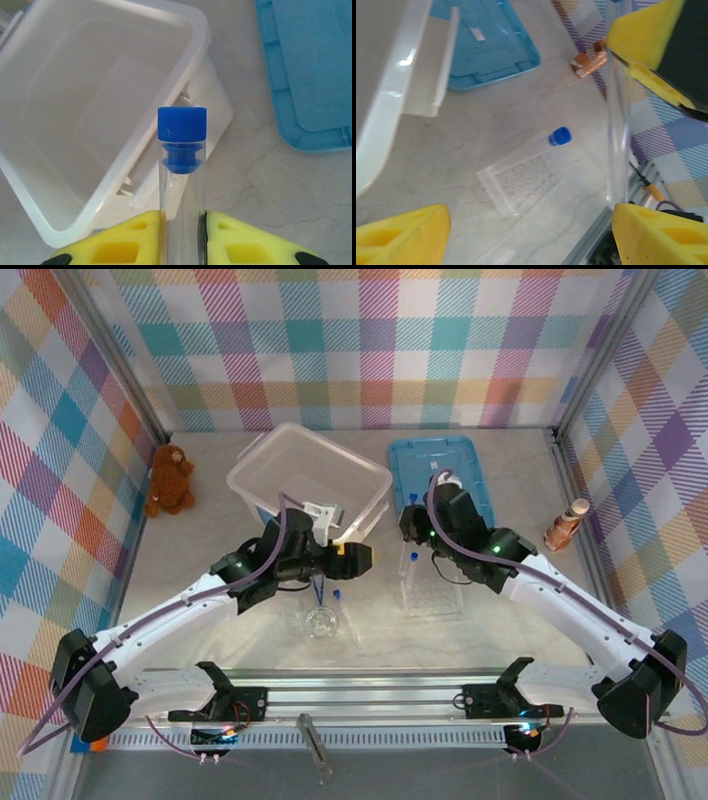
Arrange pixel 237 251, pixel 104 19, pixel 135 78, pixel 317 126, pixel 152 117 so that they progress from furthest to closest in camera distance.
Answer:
pixel 135 78
pixel 104 19
pixel 317 126
pixel 152 117
pixel 237 251

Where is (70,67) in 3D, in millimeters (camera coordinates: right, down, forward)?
(-184, -114, 458)

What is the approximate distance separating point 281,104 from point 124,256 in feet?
1.003

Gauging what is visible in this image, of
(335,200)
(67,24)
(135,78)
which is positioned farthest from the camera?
(135,78)

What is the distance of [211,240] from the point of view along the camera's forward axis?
0.070 meters

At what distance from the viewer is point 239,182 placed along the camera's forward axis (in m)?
0.332

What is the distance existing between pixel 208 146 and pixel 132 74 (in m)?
0.227

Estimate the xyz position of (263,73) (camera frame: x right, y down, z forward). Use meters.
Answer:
(0.121, -0.081, 0.362)

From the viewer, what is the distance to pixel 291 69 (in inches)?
13.35

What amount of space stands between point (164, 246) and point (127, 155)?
0.132 metres

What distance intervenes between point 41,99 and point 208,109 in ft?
1.012

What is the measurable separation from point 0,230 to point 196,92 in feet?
1.701

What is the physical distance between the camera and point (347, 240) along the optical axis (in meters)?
0.262

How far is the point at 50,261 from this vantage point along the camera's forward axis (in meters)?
0.062

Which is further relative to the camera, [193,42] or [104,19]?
[104,19]

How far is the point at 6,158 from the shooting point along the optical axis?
0.947ft

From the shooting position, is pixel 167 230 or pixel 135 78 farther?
pixel 135 78

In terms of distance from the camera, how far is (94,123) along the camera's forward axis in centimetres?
49.0

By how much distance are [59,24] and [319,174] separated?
42.6 centimetres

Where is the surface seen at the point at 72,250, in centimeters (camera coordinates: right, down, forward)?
(-2.6, 2.9, 6.6)

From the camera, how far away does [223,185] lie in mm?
341

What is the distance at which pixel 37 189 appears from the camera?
0.870 feet

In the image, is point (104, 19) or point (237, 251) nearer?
point (237, 251)
